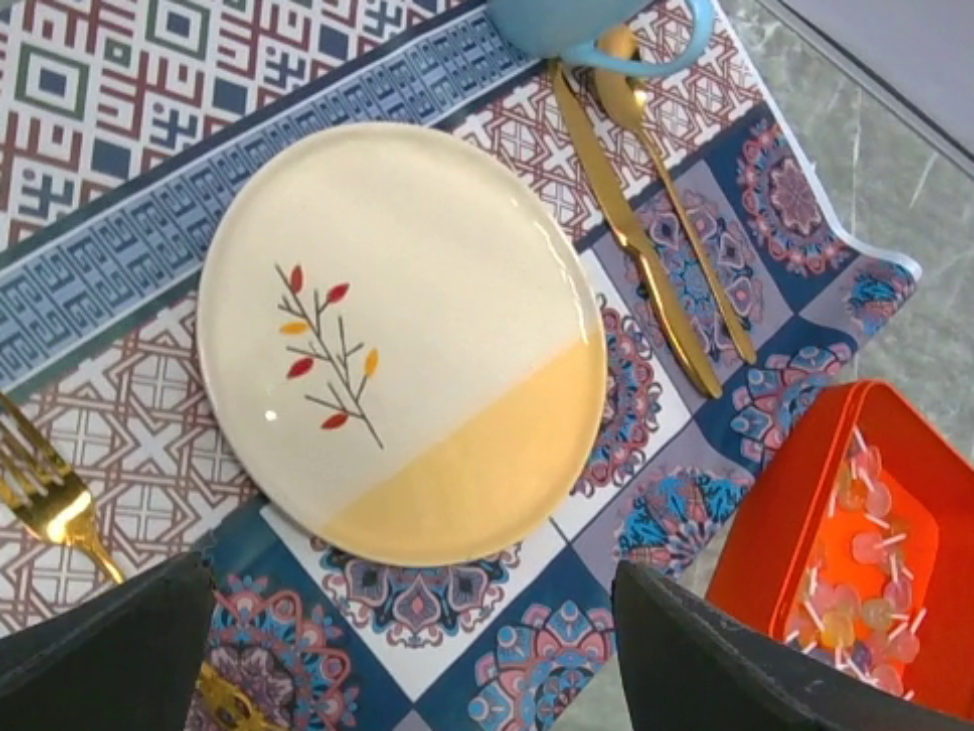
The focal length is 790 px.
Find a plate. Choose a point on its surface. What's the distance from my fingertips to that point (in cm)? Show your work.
Where the fingertips would meet: pixel (410, 578), depth ≈ 14.9 cm
Plate: pixel (401, 339), depth ≈ 36.8 cm
Ahead = object depth − fingertip depth = 36.8 − 14.9 = 21.9 cm
Right of the fingertips ≈ -1.3 cm
Down from the fingertips ≈ -8.5 cm
Distance = √(ahead² + right² + down²) = √(21.9² + (-1.3)² + (-8.5)²) = 23.5 cm
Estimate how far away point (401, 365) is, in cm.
36.7
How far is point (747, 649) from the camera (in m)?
0.099
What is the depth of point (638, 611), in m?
0.131
